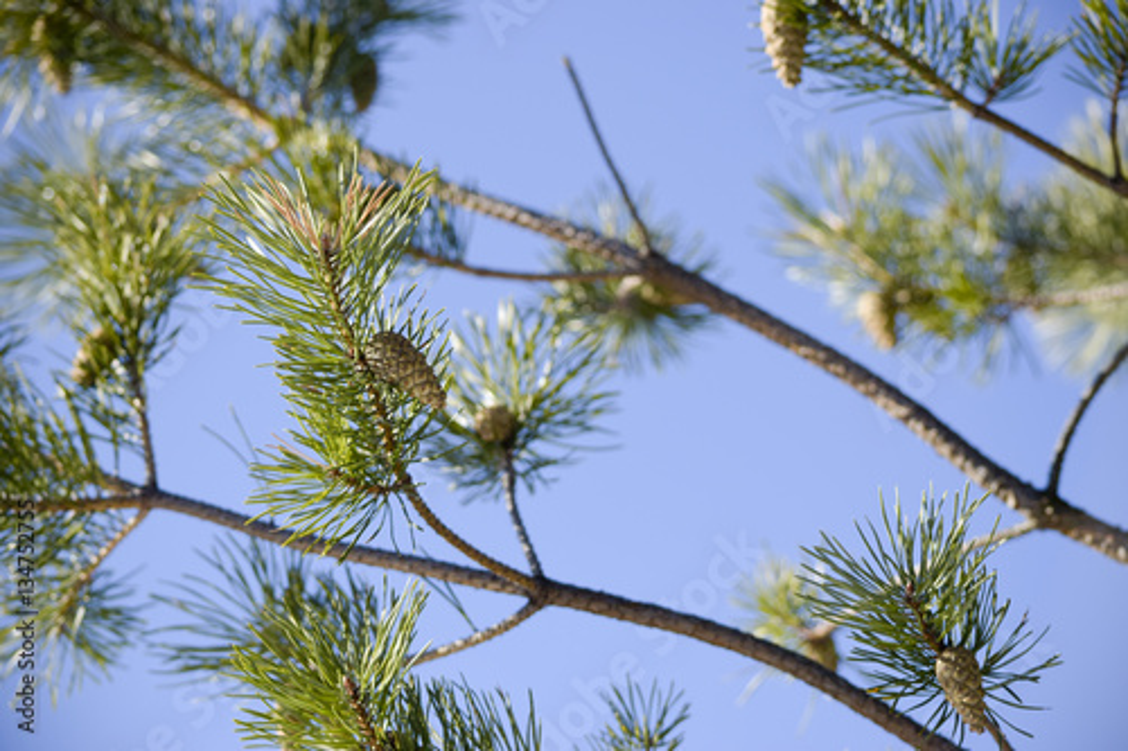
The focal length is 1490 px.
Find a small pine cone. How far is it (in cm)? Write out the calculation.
Position in the image: (964, 686)
Edges: (948, 648), (980, 731)
Size in the image = sqrt((980 - 948)**2 + (731 - 648)**2) = 89 px
Real size ~ 4.1 cm
Depth = focal length * real size / size in the image = 1490 * 4.1 / 89 = 68.6 cm
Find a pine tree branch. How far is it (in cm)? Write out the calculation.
Position in the image: (544, 596)
Edges: (43, 501), (950, 745)
Size in the image = sqrt((950 - 43)**2 + (745 - 501)**2) = 939 px
Real size ~ 46.3 cm
Depth = focal length * real size / size in the image = 1490 * 46.3 / 939 = 73.5 cm
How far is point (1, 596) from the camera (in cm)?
85.0
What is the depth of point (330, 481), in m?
0.677
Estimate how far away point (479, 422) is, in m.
0.903
